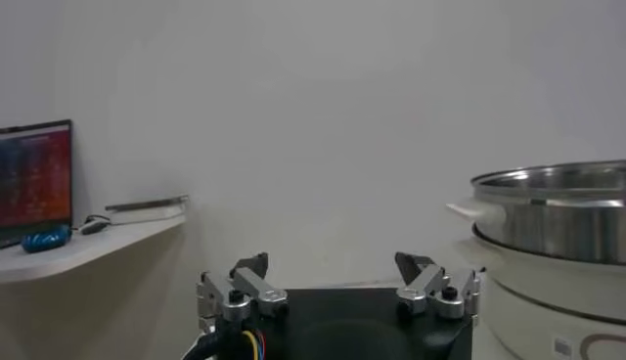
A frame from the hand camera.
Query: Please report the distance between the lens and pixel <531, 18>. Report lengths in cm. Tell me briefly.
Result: 62.4 centimeters from the camera.
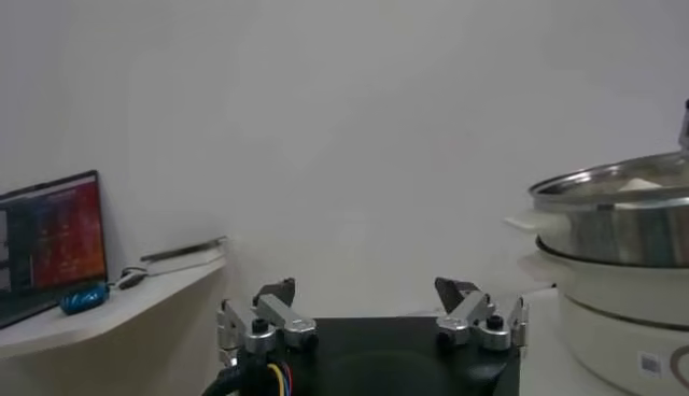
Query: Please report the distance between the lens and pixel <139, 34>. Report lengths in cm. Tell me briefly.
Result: 70.7 centimeters from the camera.
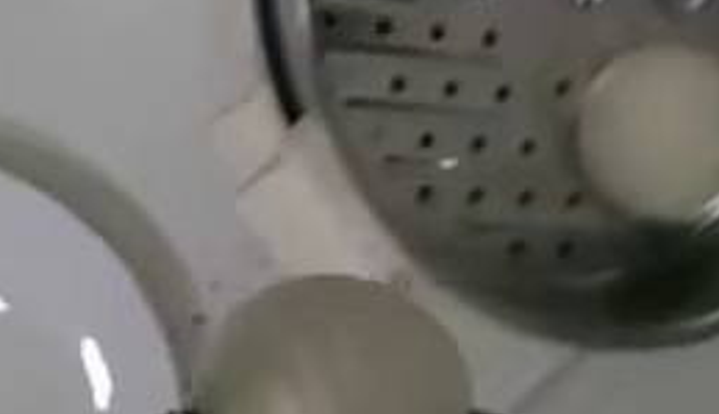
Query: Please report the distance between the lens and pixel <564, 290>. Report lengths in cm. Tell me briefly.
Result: 40.5 centimeters from the camera.
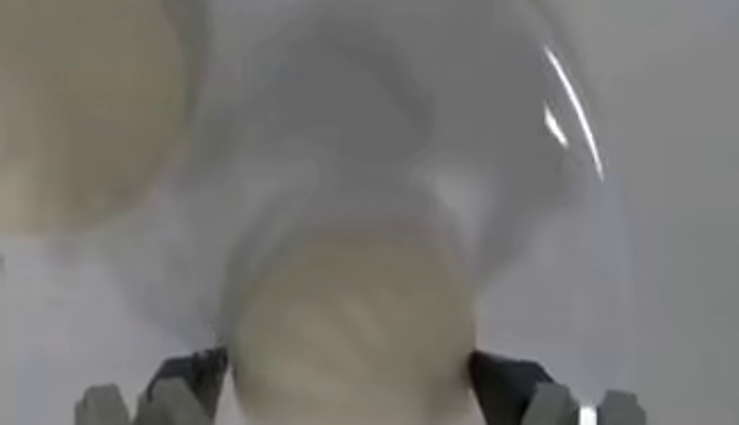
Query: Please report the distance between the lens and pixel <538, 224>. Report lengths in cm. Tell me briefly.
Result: 26.7 centimeters from the camera.
